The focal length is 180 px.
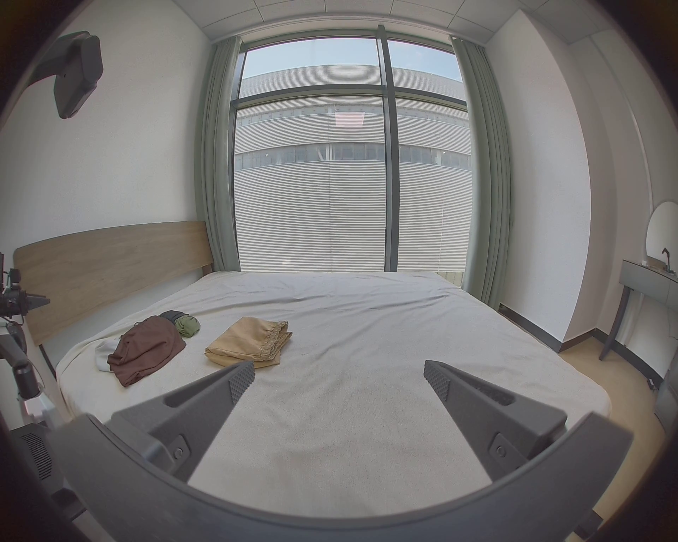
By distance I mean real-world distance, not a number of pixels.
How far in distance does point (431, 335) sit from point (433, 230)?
1101 millimetres

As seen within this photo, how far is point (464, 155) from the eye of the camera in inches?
48.93

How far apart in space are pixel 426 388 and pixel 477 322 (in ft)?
1.52

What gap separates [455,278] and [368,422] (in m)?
1.57

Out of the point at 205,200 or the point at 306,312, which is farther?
the point at 205,200

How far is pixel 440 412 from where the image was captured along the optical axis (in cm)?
31.0

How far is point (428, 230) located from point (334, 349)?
1.30m

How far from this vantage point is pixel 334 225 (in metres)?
1.54

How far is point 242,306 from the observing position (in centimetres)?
85.2

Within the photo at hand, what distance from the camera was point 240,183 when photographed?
145.2 centimetres

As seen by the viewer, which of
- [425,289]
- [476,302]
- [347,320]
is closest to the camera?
[347,320]

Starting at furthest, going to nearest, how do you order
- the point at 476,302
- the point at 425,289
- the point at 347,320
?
1. the point at 425,289
2. the point at 476,302
3. the point at 347,320

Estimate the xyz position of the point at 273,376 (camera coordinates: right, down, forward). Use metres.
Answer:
(-0.181, 0.288, 0.447)

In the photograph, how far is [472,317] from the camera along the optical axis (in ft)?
2.28

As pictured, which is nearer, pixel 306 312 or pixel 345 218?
pixel 306 312

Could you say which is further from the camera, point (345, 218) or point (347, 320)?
point (345, 218)

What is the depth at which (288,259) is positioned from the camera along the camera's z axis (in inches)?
63.20

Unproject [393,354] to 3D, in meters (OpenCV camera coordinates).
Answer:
(0.168, 0.256, 0.525)

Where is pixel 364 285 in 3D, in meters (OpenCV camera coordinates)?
(0.165, 0.089, 1.149)

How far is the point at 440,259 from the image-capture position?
147.4 cm

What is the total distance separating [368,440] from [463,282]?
5.177 ft

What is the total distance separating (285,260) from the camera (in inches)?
63.24

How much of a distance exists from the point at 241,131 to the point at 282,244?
1177 mm
